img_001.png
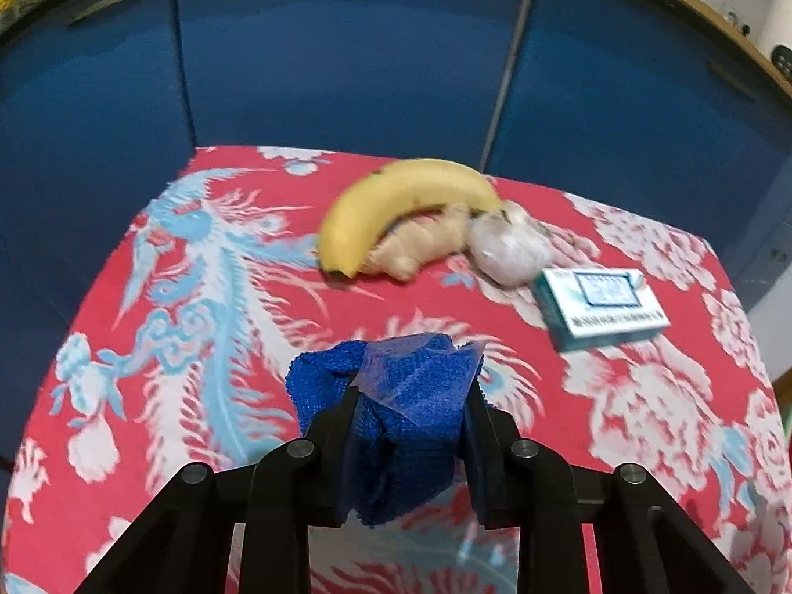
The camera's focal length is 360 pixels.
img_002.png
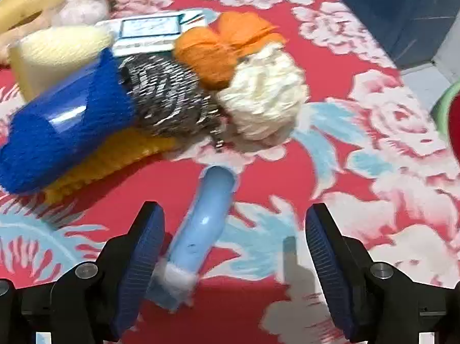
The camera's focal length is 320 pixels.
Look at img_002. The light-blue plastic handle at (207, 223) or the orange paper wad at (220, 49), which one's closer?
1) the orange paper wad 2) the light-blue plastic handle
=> 2
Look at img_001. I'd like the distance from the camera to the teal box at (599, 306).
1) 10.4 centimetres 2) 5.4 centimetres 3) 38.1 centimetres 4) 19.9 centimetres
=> 4
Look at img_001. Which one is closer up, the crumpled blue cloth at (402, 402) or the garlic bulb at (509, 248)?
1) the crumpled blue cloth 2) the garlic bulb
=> 1
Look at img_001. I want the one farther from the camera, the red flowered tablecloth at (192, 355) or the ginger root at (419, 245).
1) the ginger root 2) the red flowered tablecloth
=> 1
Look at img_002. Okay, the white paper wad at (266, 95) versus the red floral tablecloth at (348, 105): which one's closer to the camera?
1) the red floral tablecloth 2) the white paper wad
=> 2
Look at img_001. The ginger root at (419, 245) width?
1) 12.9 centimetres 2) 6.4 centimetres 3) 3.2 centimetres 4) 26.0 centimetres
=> 3
